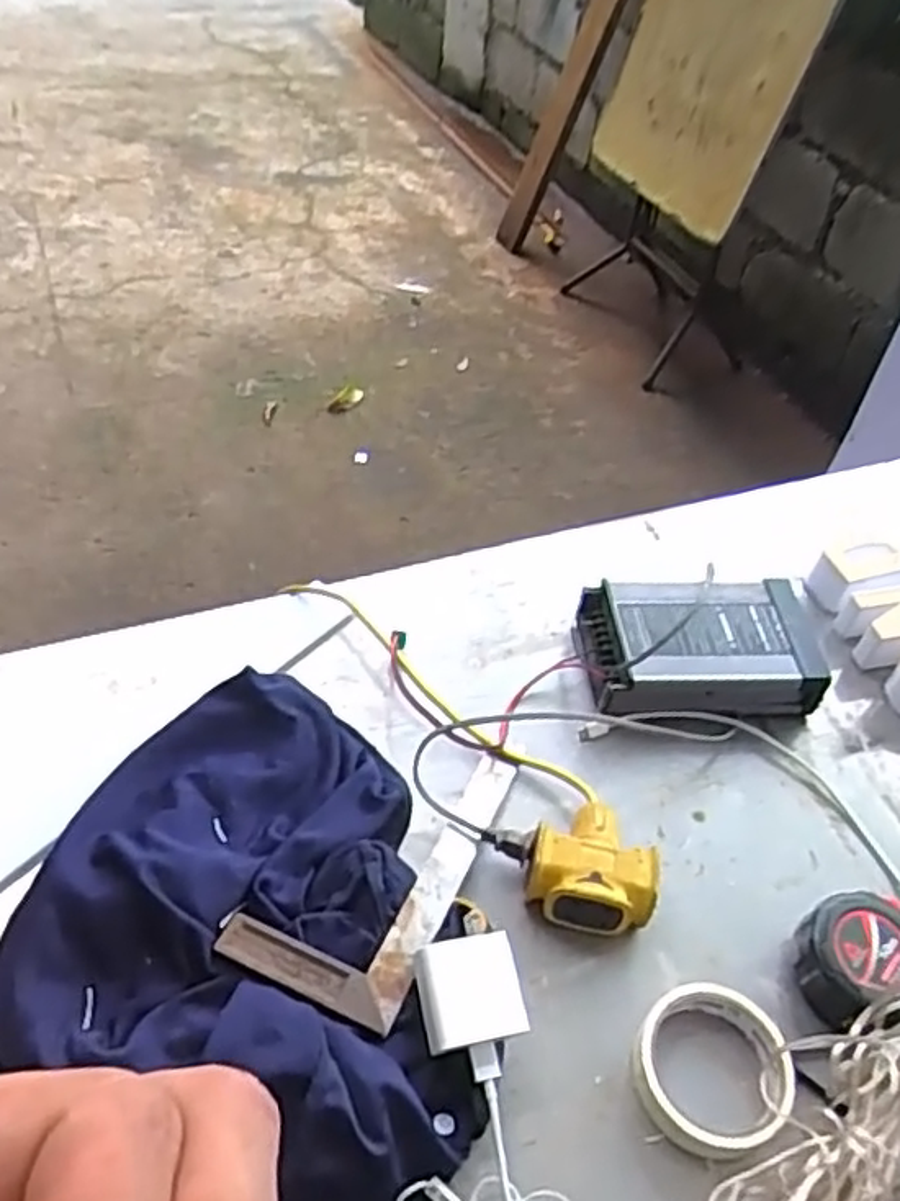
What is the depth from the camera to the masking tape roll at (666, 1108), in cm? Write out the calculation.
Edges: (713, 983), (713, 1161)
Real size parallel to the image plane ≈ 10.5 cm
Size in the image = 1161 − 983 = 178 px
Focal length ≈ 950 px
Depth = focal length × real size ÷ size in the image = 950 × 10.5 ÷ 178 = 56.0 cm
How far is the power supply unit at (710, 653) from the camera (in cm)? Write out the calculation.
Edges: (574, 647), (822, 649)
Real size parallel to the image plane ≈ 20.0 cm
Size in the image = √((822 − 574)² + (649 − 647)²) = 248 px
Depth = focal length × real size ÷ size in the image = 950 × 20.0 ÷ 248 = 76.6 cm
